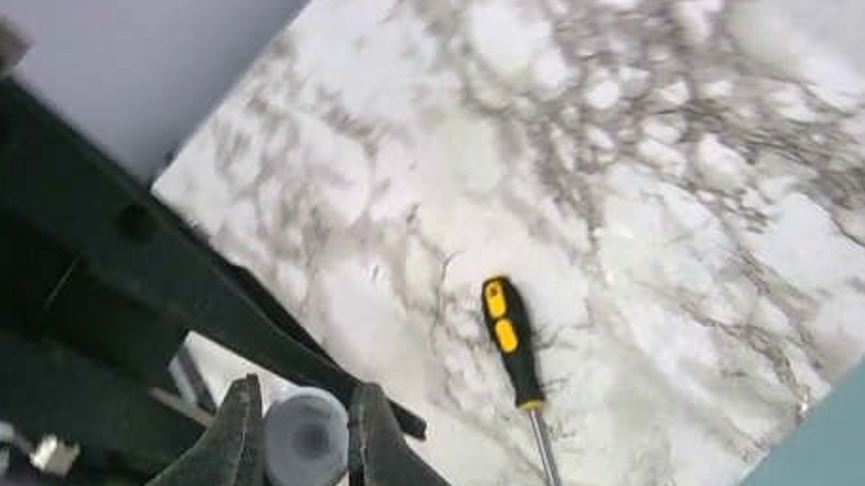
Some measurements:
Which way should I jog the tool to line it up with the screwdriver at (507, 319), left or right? right
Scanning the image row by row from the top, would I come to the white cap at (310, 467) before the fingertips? no
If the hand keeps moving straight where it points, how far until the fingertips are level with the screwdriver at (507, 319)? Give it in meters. 0.205 meters
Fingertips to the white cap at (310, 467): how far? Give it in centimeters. 1.8 centimeters
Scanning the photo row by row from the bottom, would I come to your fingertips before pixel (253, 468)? no
